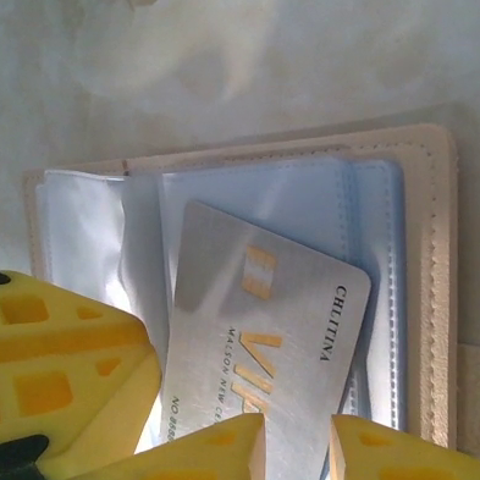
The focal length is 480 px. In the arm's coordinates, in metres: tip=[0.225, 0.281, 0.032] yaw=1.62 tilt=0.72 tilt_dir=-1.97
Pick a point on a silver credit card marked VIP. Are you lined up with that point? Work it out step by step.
Silver credit card marked VIP: at (266, 315)
Spot straight below the gripper: (336, 412)
Error right in the picture ~ -0.019 m
Error up in the picture ~ 0.019 m
Picture right, in the arm's axes = (cos(yaw), sin(yaw)) = (cos(1.62), sin(1.62)) = (-0.049, 0.999)
Picture up, in the arm's axes = (-sin(yaw), cos(yaw)) = (-0.999, -0.049)
Move = error right * picture right + error up * picture up = -0.019 * (-0.049, 0.999) + 0.019 * (-0.999, -0.049) = (-0.018, -0.020) m
New position = tip + move = (0.225, 0.281) + (-0.018, -0.020) = (0.207, 0.261) m
Length of the move = sqrt((-0.018)**2 + (-0.020)**2) = 0.027 m
Lined up (within 0.02 m)? 0.027 >= 0.02, so no
